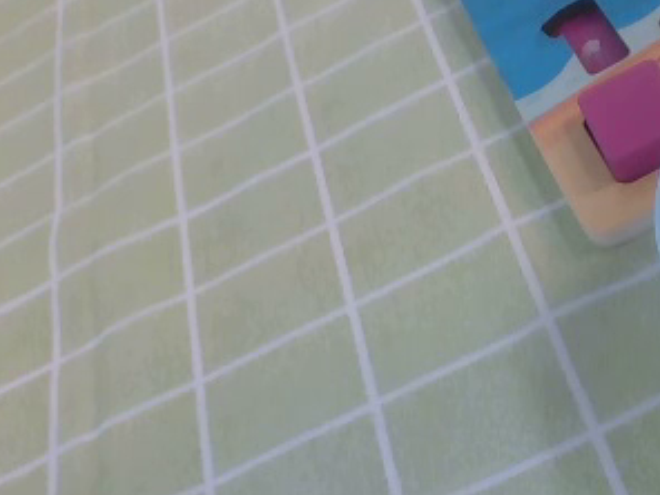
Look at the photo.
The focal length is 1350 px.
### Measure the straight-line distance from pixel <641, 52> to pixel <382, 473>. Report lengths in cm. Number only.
16.3

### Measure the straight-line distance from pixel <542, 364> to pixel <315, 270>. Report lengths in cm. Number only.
10.4

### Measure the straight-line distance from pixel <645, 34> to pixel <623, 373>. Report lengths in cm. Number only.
13.9

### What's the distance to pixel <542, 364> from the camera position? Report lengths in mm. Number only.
361

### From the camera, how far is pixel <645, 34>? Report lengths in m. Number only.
0.436

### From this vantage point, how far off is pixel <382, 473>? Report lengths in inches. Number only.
14.3

